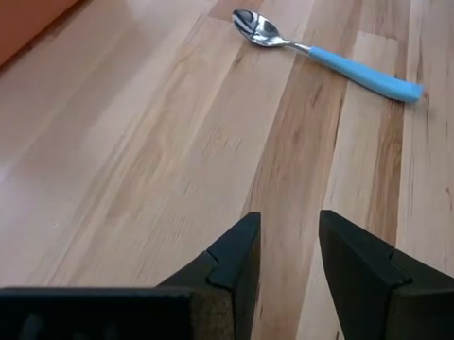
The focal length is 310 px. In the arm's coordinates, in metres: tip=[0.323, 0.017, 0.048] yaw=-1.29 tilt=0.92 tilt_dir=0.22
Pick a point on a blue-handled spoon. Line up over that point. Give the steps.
Blue-handled spoon: pixel (334, 58)
Spot straight below the gripper: (277, 269)
Offset right in the picture ≈ 0.044 m
Offset up in the picture ≈ 0.153 m
Picture right, in the arm's axes = (cos(yaw), sin(yaw)) = (cos(-1.29), sin(-1.29)) = (0.277, -0.961)
Picture up, in the arm's axes = (-sin(yaw), cos(yaw)) = (0.961, 0.277)
Move = offset right · picture right + offset up · picture up = 0.044 · (0.277, -0.961) + 0.153 · (0.961, 0.277) = (0.159, 0.000) m
Goal = tip + move = (0.323, 0.017) + (0.159, 0.000) = (0.482, 0.017) m
Distance to move = √(0.159² + 0.000²) = 0.159 m
Already lined up (within 0.02 m)? 0.159 ≥ 0.02, so no
